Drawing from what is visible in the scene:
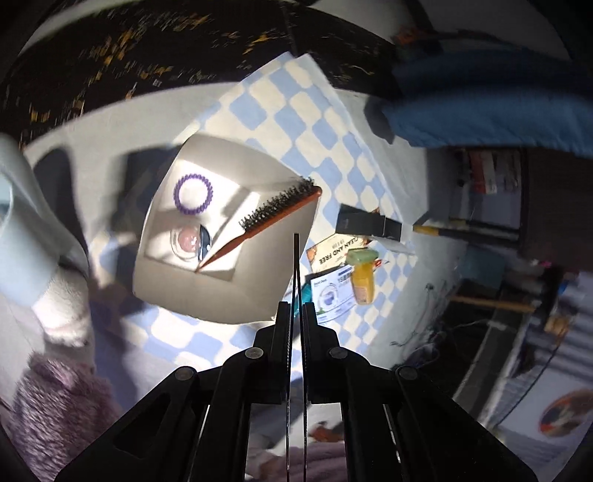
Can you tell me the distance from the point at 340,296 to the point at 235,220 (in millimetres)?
259

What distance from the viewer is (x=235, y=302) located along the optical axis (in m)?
0.25

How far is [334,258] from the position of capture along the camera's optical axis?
0.45 m

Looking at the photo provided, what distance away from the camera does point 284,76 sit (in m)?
0.31

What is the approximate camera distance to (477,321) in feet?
2.75

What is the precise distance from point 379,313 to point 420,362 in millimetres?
553

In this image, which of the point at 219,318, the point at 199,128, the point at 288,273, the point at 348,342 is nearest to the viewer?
the point at 219,318

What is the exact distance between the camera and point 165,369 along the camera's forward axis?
0.30 meters

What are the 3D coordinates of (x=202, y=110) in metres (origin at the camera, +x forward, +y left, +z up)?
(0.260, 0.132, 0.199)

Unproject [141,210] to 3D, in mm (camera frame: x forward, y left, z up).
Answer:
(247, 202, 52)

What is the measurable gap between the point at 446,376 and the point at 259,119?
1.10 meters

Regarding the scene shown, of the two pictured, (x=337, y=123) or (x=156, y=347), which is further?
(x=337, y=123)

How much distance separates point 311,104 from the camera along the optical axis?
355mm

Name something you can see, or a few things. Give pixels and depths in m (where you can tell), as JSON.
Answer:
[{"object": "checked cloth", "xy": [297, 100], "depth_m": 0.337}, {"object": "hairbrush", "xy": [274, 219], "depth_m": 0.236}, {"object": "box", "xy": [256, 286], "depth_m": 0.275}, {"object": "purple hair tie", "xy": [193, 194]}, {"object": "round compact", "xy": [187, 241], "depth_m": 0.290}, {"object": "yellow bottle", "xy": [362, 284], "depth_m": 0.458}]

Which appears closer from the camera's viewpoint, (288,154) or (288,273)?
(288,273)

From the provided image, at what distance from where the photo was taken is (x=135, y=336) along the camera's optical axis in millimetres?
263

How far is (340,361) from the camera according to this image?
0.240 feet

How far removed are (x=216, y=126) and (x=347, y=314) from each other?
1.546 ft
